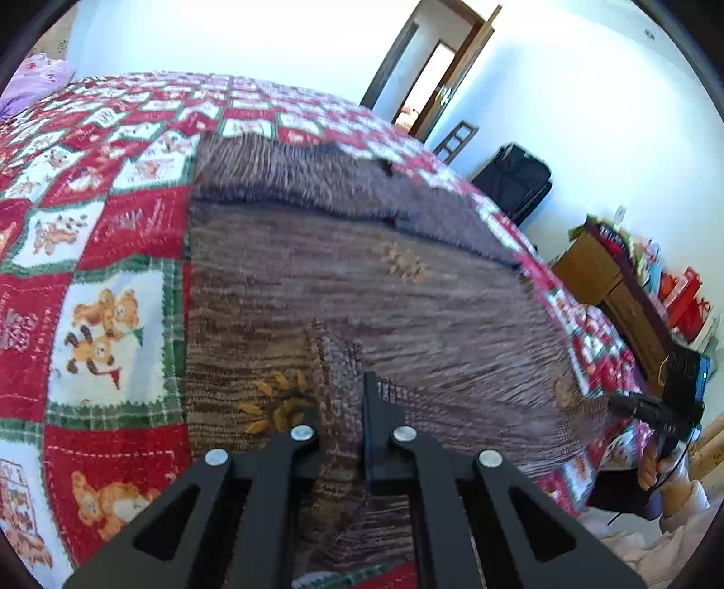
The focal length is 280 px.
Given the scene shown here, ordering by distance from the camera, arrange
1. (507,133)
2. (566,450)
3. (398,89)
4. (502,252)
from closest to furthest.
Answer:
(566,450)
(502,252)
(507,133)
(398,89)

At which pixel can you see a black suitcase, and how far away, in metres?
(516, 181), 1.698 metres

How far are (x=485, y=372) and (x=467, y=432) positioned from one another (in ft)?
0.20

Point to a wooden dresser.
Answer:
[607,281]

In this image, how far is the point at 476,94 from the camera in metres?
1.92

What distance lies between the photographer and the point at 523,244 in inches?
20.72

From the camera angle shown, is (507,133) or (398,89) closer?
(507,133)

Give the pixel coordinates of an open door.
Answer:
(457, 74)

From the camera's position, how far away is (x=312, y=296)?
0.17 m

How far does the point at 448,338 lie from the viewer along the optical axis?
201mm

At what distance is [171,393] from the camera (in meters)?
0.10

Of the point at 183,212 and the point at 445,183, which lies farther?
the point at 445,183

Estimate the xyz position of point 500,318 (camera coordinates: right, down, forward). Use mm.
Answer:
(151, 10, 258)

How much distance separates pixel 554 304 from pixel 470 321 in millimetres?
284

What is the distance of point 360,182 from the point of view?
0.32 metres

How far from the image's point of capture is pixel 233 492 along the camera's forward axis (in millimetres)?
57

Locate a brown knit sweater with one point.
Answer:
(362, 290)

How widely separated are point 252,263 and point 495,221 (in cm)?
55.8

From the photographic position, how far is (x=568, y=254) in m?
1.12

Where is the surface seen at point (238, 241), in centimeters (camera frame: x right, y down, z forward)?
(-7.7, -4.5, 16.9)
